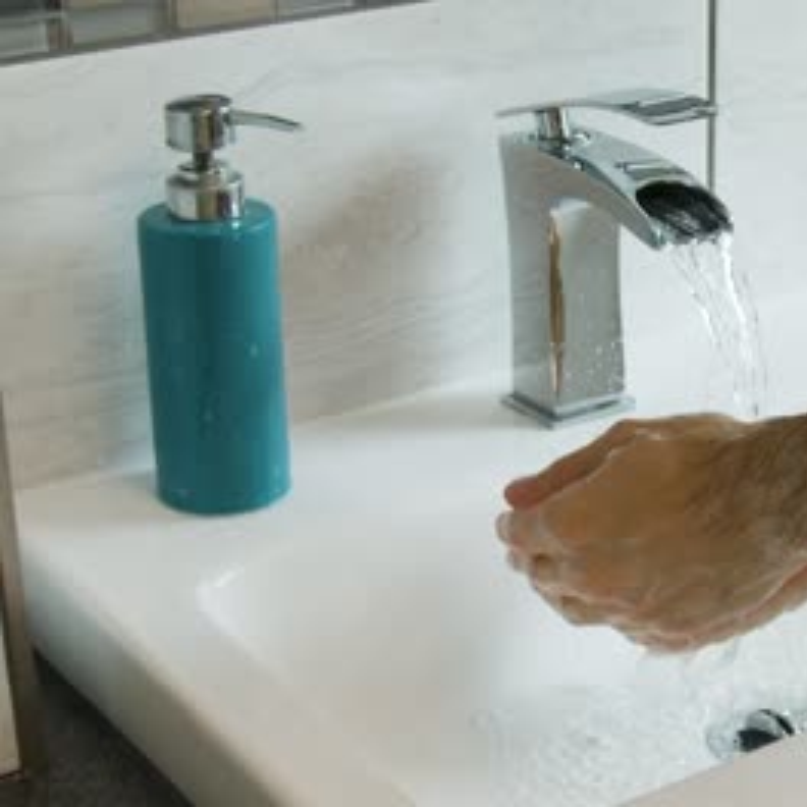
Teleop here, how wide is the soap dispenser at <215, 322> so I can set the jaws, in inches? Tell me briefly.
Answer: For the soap dispenser at <215, 322>, the width is 2.3 in.
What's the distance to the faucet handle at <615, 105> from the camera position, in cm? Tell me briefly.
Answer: The depth of the faucet handle at <615, 105> is 173.8 cm.
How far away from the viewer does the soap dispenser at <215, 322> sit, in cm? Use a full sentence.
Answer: The soap dispenser at <215, 322> is at a depth of 168.0 cm.
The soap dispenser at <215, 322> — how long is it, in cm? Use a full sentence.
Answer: The longest visible dimension of the soap dispenser at <215, 322> is 18.4 cm.
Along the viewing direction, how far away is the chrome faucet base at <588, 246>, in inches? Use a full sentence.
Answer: The estimated depth of the chrome faucet base at <588, 246> from the camera is 71.2 in.
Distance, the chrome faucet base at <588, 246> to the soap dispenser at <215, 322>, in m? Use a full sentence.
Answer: Going straight from the chrome faucet base at <588, 246> to the soap dispenser at <215, 322> covers 0.210 m.
